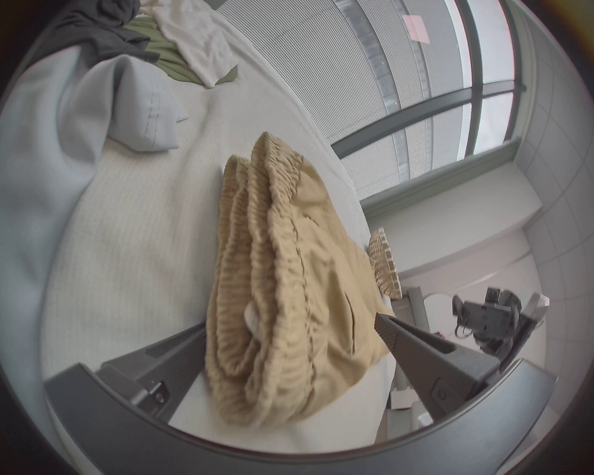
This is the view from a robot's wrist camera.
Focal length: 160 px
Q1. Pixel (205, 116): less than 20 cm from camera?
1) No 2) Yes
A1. 2

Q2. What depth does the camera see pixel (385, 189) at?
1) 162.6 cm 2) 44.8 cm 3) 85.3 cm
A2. 1

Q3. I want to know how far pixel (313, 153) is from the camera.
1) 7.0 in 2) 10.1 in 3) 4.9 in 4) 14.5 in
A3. 4

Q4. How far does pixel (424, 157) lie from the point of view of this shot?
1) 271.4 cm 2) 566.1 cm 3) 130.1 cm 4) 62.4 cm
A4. 3

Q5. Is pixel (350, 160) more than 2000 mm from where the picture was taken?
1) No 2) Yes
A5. 1

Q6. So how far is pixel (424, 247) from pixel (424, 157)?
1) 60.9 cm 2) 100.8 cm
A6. 2

